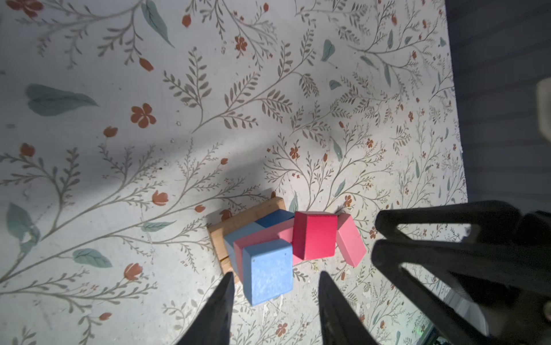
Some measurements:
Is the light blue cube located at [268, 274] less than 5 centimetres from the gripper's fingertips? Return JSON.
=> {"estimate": true}
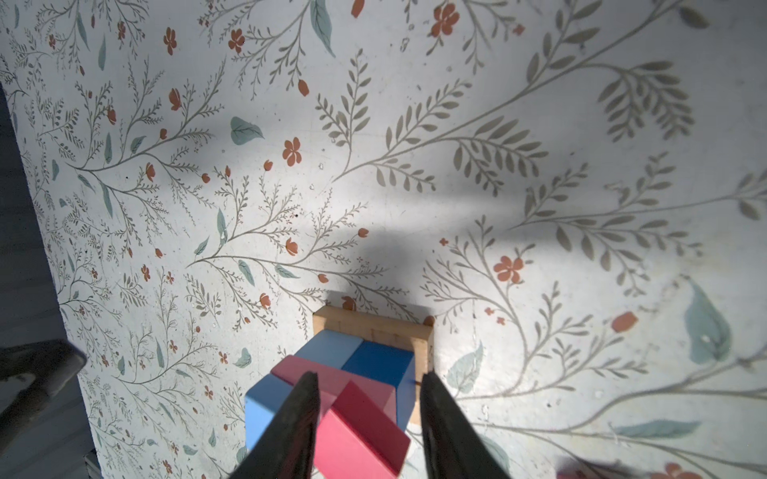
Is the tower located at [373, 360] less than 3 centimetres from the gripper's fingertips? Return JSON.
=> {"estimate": false}
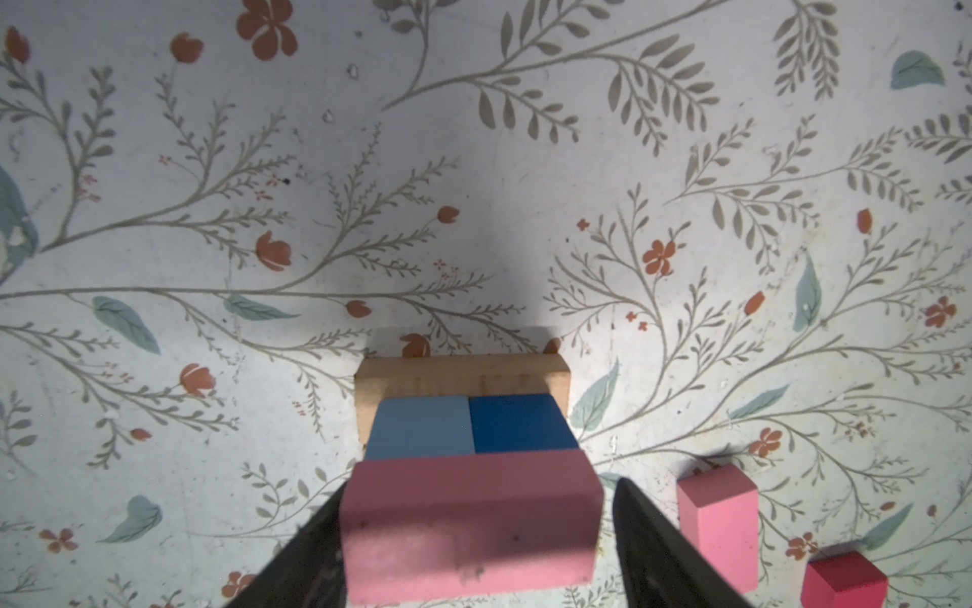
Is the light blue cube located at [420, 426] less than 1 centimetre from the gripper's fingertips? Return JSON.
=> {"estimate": false}
